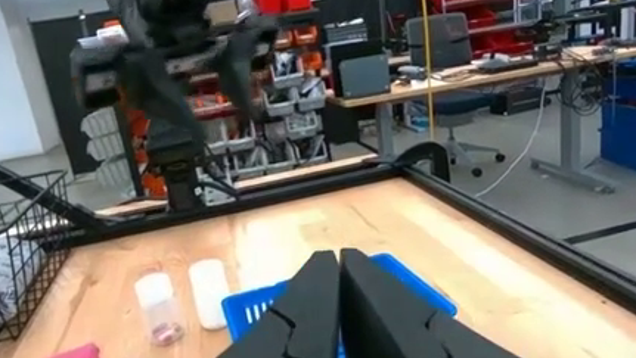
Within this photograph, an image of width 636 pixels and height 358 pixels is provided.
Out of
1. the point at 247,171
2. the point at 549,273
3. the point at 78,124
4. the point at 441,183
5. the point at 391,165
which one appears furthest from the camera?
the point at 78,124

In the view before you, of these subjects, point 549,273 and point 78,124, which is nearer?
point 549,273

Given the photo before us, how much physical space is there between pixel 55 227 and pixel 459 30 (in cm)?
299.2

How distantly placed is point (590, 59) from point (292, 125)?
1.512 metres

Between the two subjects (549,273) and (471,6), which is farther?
(471,6)

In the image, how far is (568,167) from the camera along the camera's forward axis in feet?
9.542

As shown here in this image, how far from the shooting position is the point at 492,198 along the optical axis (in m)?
2.806

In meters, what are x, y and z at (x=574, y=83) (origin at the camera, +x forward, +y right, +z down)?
(2.736, 1.416, -0.530)

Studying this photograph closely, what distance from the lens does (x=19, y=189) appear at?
0.679 meters

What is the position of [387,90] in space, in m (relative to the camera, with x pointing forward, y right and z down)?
(2.315, 0.326, -0.422)

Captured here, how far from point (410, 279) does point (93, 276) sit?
1.421 ft

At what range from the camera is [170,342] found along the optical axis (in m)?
0.444

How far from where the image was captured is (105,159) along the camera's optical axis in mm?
2669

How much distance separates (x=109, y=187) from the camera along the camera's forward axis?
2.913 metres

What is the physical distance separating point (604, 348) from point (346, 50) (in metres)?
2.063

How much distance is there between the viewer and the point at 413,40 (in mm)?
3062

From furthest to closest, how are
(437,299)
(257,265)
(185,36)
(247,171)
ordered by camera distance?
1. (247,171)
2. (257,265)
3. (185,36)
4. (437,299)

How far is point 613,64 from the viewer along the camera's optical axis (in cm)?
266.4

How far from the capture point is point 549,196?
2.719 meters

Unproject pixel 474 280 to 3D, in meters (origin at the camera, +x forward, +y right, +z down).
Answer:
(0.477, 0.152, 0.100)

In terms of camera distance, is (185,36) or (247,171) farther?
(247,171)

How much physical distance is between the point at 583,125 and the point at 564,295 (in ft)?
11.236

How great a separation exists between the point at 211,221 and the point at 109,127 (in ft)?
6.964
